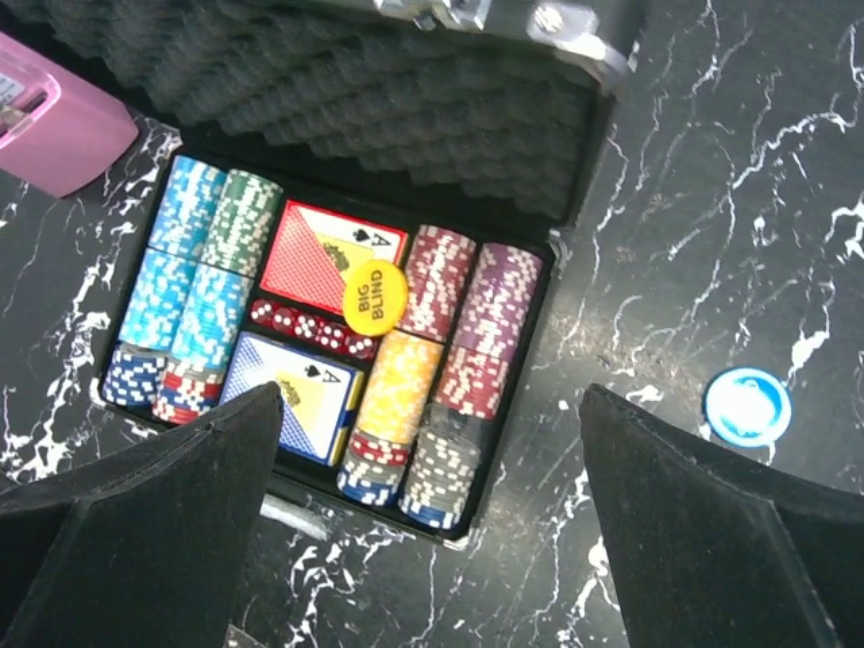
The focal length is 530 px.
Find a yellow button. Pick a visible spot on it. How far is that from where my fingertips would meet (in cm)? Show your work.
Where the fingertips would meet: pixel (427, 399), depth ≈ 14.9 cm
Yellow button: pixel (375, 289), depth ≈ 34.0 cm
Forward = object depth - fingertip depth = 34.0 - 14.9 = 19.1 cm
Right of the fingertips ≈ -3.5 cm
Down from the fingertips ≈ -4.5 cm
Straight-line distance = √(forward² + right² + down²) = √(19.1² + (-3.5)² + (-4.5)²) = 19.9 cm
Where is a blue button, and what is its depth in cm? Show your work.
Pixel: (748, 405)
Edges: (748, 367), (748, 447)
Span in the image = 447 - 367 = 80 px
Actual span ≈ 5.0 cm
Distance = focal length · actual span / span in the image = 530 · 5.0 / 80 = 33.1 cm
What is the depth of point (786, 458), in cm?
33.0
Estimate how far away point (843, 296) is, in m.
0.329
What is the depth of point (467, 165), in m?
0.292
